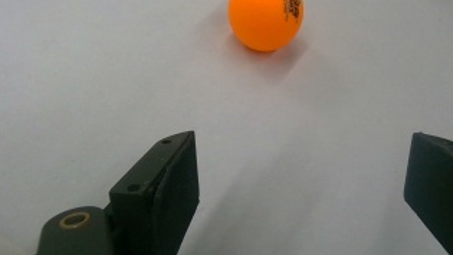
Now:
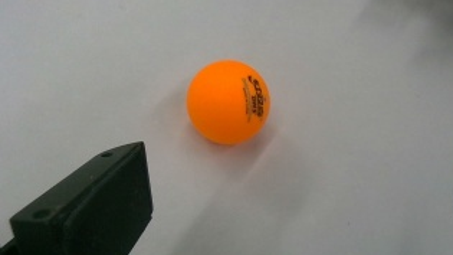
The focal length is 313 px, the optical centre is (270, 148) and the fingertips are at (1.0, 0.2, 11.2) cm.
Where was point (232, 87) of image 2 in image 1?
out of view
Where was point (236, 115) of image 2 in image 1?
[275, 16]
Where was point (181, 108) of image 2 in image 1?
[223, 24]
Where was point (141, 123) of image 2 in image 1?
[187, 40]
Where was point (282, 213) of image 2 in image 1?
[316, 110]
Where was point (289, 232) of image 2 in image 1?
[325, 126]
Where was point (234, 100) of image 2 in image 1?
[273, 1]
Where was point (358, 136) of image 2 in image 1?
[384, 51]
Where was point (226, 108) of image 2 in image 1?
[265, 10]
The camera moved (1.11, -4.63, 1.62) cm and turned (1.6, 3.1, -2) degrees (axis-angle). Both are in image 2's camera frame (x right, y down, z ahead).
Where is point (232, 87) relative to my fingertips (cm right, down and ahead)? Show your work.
Match in image 1: out of view, so can't triangulate
Depth ~ 13.6 cm
Right of the camera = (x - centre x) * depth / focal length = (232 - 270) * 13.6 / 313 = -1.7 cm
Down from the camera = (y - centre y) * depth / focal length = (87 - 148) * 13.6 / 313 = -2.7 cm
From the fingertips = (right, down, depth) - fingertips = (-1.7, -2.7, 13.6) - (1.0, 0.2, 11.2) = (-2.7, -2.9, 2.4) cm
Is that point where the fingertips would close? no
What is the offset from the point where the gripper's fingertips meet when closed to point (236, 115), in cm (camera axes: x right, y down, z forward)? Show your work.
Match in image 1: (275, 16)
Lens distortion: small
With the camera's turn undone = (275, 16) rotated by (-1.6, -3.1, 2) degrees = (263, 26)
Disparity in y = 26 - 115 = -89 px
Pixels from centre = 26 - 148 = -122 px
Depth = (focal length * move down - pixels from centre * move ahead) / disparity = (313 * (-4.63) - (-122) * 1.62) / (-89) = (-1449.19 - (-197.64)) / (-89) = -1251.55 / (-89) = 14.1 cm
Right of the camera = (x - centre x) * depth / focal length = (236 - 270) * 14.1 / 313 = -1.5 cm
Down from the camera = (y - centre y) * depth / focal length = (115 - 148) * 14.1 / 313 = -1.5 cm
From the fingertips = (right, down, depth) - fingertips = (-1.5, -1.5, 14.1) - (1.0, 0.2, 11.2) = (-2.5, -1.7, 2.9) cm
Is that point where the fingertips would close? no
